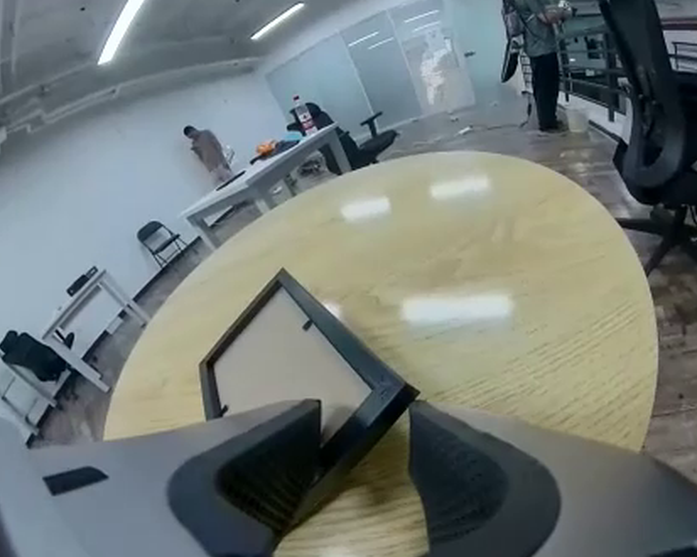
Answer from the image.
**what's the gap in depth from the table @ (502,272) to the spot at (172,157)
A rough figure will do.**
3.6 meters

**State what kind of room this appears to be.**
An office or workspace

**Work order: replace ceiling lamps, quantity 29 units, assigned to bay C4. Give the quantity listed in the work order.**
29 units

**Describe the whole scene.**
A gripper reaches over a round, light wood-grain table towards a black-edged frame. Behind it is a room with white tables, black chairs, glass panels and strip lights on the ceiling. Two people are standing in the background, one near the white wall and one near a railing.

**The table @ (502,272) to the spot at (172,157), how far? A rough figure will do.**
5.2 meters

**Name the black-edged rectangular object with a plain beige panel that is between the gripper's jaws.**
It looks like a picture frame, seen from the back.

